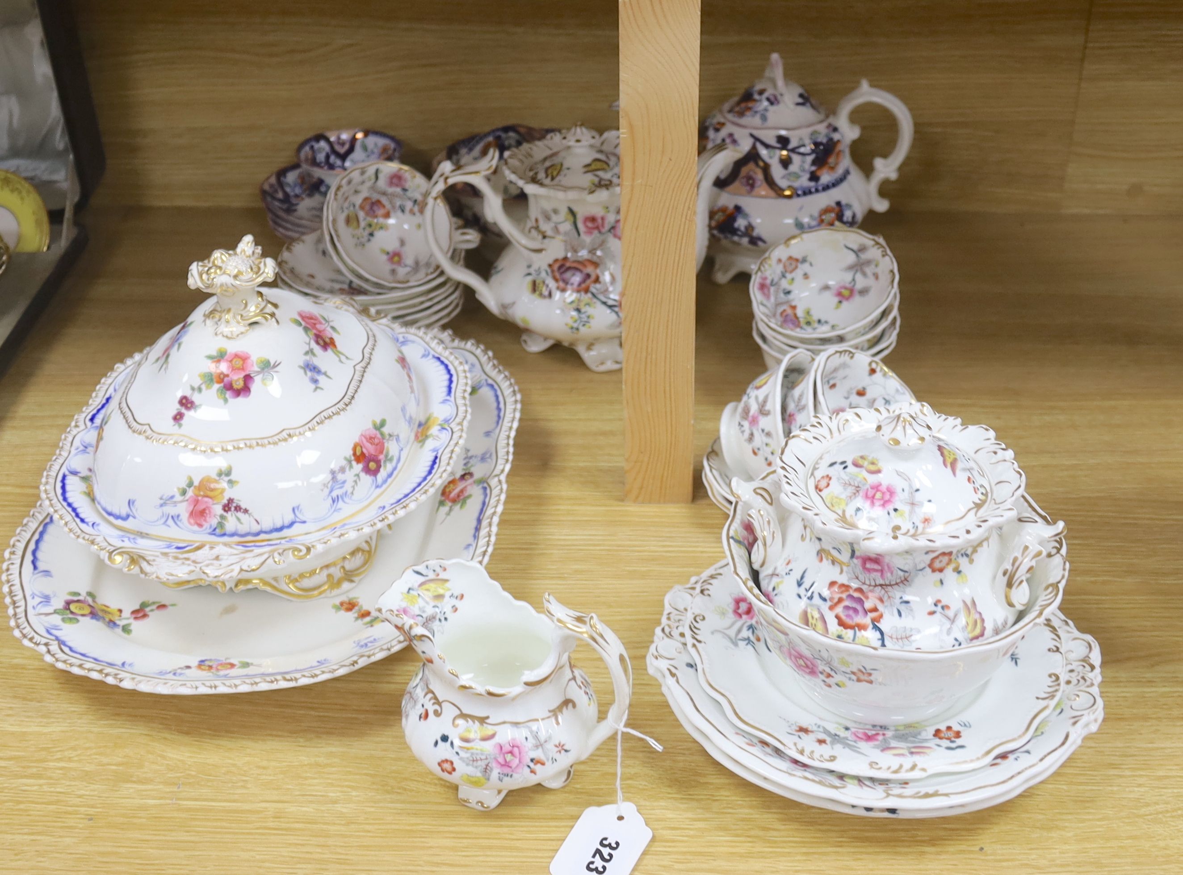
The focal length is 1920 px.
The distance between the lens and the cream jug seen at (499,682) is 39 inches.
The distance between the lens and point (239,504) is 41 inches.
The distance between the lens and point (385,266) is 56 inches.
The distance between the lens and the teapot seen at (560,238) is 51 inches.
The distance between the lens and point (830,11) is 57 inches.
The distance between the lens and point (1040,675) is 39 inches.
